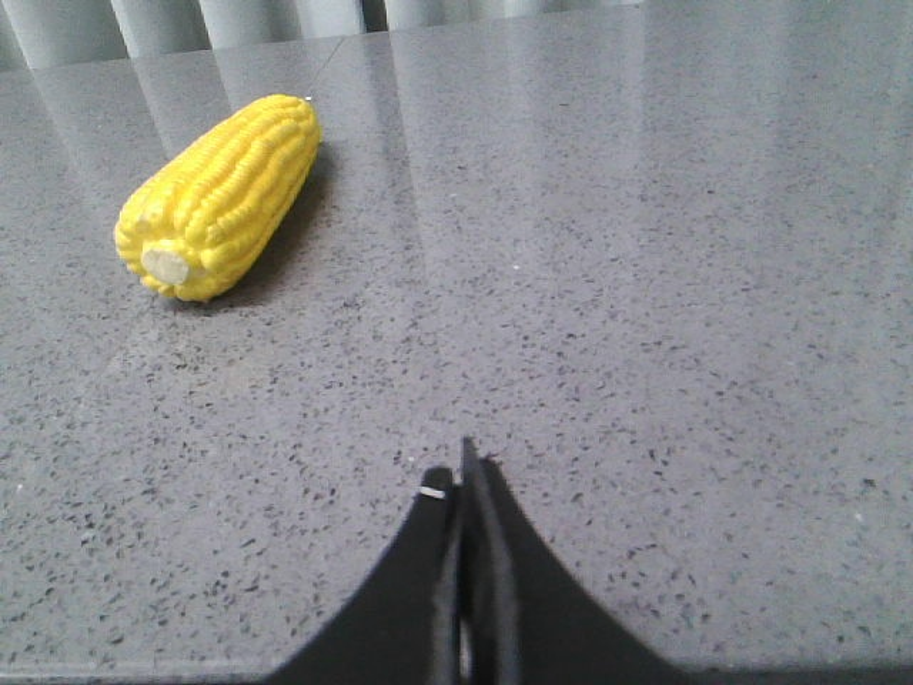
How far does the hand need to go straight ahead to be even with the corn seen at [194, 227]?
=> around 15.5 centimetres
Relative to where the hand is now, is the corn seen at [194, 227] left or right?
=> left
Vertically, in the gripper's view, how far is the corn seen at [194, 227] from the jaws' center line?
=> up by 1.4 centimetres
